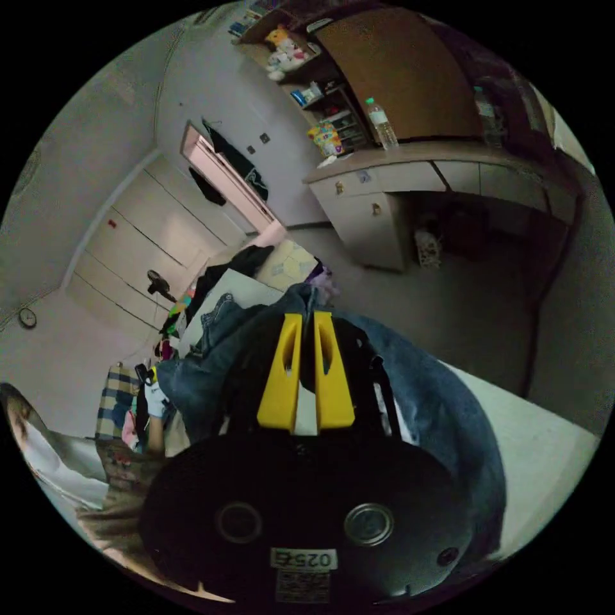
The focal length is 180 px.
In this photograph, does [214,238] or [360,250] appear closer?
[360,250]

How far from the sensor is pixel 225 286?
743 mm

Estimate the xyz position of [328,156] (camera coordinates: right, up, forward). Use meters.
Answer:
(0.120, 0.939, 0.818)

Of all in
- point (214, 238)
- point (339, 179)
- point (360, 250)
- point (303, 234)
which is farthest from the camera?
point (214, 238)

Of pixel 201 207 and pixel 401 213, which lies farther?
pixel 201 207

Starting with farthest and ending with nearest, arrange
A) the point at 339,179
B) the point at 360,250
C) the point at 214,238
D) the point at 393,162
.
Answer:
the point at 214,238 → the point at 360,250 → the point at 339,179 → the point at 393,162

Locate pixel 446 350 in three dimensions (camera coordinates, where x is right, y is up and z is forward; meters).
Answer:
(0.743, -0.186, 0.797)

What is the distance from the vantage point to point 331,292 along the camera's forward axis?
45.79 inches

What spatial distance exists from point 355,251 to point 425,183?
0.725m

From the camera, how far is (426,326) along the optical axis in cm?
91.5

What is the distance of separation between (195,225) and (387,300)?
3.537 m

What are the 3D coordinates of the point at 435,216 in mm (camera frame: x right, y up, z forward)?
(880, 682, 950)

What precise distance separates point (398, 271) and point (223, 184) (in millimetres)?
3047

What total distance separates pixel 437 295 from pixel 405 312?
241 mm

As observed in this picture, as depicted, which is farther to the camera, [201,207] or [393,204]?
[201,207]

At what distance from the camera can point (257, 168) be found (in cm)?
160.1

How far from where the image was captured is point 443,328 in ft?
2.802

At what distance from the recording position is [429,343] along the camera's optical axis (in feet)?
2.852

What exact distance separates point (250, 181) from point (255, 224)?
1.205m

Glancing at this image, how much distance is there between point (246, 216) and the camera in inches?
111.03

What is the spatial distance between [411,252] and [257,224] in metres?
2.786

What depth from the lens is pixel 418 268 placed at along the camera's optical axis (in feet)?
3.583

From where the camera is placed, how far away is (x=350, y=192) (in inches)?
30.90
